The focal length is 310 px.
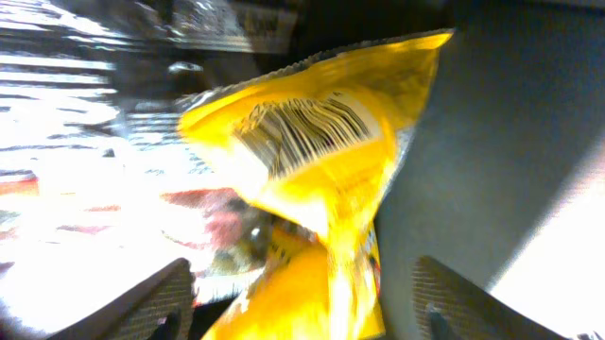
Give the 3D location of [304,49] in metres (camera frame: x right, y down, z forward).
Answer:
(0.002, -0.047, 0.120)

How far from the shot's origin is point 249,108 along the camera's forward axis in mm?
90

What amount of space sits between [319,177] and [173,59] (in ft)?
0.217

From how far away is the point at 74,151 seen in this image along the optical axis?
113 mm

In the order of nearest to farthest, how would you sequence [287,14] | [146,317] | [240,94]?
1. [146,317]
2. [240,94]
3. [287,14]

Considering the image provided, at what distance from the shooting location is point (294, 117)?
94 mm

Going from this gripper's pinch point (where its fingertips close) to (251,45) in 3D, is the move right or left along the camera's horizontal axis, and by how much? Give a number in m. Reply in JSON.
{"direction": "left", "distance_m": 0.018}

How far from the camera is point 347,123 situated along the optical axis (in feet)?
0.326

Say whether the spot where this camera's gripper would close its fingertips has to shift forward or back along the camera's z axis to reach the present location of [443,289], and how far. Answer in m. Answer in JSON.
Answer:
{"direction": "back", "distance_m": 0.019}

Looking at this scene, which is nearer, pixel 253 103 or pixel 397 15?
pixel 253 103

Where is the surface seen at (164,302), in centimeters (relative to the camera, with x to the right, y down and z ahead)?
(-3.3, 3.3, 7.4)

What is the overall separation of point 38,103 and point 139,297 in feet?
0.263

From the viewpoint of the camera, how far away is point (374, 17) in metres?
0.121

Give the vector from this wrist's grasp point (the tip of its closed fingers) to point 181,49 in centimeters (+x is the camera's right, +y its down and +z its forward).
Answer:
(-4.1, -7.6, 1.2)

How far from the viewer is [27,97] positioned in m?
0.099

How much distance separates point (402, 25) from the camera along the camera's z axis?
0.412 ft

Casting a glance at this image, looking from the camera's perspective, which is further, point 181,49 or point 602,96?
point 181,49

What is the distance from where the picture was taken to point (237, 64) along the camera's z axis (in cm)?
11.6

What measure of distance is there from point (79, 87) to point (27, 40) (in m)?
0.017

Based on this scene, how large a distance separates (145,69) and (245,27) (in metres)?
0.038

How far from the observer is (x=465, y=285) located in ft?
0.236

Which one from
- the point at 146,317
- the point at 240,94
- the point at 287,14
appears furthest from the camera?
the point at 287,14

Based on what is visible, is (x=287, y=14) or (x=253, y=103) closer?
(x=253, y=103)

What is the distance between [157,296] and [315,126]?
0.062 meters

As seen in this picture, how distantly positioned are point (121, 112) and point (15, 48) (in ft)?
0.107

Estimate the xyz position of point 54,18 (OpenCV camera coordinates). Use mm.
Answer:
(-74, -45, 91)

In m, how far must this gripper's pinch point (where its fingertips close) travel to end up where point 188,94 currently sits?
0.078
